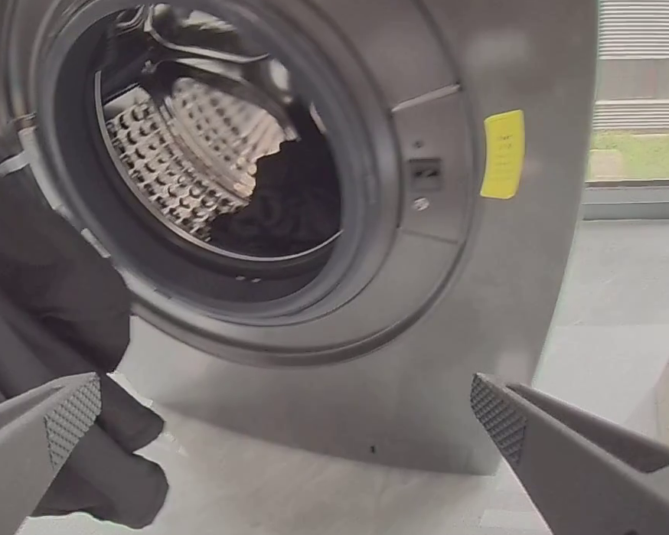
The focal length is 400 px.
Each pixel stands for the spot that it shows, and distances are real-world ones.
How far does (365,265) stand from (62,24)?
0.298 m

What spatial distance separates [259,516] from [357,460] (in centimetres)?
15.5

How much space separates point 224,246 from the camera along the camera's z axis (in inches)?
16.95

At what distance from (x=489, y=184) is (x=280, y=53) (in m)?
0.146

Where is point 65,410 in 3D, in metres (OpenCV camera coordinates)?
(-0.060, 0.036, 0.079)

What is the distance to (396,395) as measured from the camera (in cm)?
40.7

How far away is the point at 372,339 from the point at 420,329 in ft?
0.154

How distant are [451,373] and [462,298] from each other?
9.7cm

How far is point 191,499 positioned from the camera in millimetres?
538

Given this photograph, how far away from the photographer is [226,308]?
39.3cm

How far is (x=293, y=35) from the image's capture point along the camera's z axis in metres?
0.198

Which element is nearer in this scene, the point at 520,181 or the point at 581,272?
the point at 520,181

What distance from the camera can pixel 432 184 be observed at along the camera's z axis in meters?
0.244

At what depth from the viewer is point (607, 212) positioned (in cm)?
81.5

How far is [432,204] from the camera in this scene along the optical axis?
0.831 feet

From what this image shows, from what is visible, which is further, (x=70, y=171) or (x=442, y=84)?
(x=70, y=171)

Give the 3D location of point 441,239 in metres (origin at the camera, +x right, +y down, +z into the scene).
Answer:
(0.072, -0.017, 0.268)

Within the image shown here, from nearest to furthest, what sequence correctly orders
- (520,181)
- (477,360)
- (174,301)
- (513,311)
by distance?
(520,181) → (513,311) → (477,360) → (174,301)

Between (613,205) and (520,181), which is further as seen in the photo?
(613,205)

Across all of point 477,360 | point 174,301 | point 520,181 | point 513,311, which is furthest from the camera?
point 174,301

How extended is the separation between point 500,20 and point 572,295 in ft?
2.235

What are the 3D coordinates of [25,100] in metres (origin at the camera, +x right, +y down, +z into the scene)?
(-0.286, -0.144, 0.279)

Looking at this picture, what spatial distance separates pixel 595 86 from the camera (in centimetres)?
17.6
